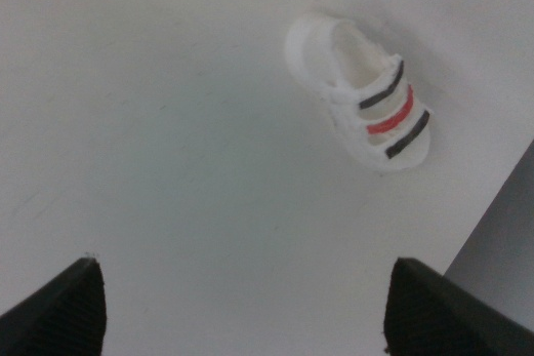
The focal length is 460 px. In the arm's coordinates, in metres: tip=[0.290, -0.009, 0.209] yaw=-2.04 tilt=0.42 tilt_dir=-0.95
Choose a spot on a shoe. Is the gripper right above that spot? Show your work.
Shoe: at (365, 89)
Going straight down, the gripper lands at: (171, 226)
Error right in the picture ≈ 0.110 m
Error up in the picture ≈ 0.085 m
Picture right, in the arm's axes = (cos(yaw), sin(yaw)) = (cos(-2.04), sin(-2.04)) = (-0.452, -0.892)
Picture up, in the arm's axes = (-sin(yaw), cos(yaw)) = (0.892, -0.452)
Move = error right × picture right + error up × picture up = 0.110 × (-0.452, -0.892) + 0.085 × (0.892, -0.452) = (0.026, -0.137) m
Goal = tip + move = (0.290, -0.009) + (0.026, -0.137) = (0.316, -0.146) m
Length of the move = √(0.026² + (-0.137)²) = 0.139 m
Lined up (within 0.02 m)? 0.139 ≥ 0.02, so no
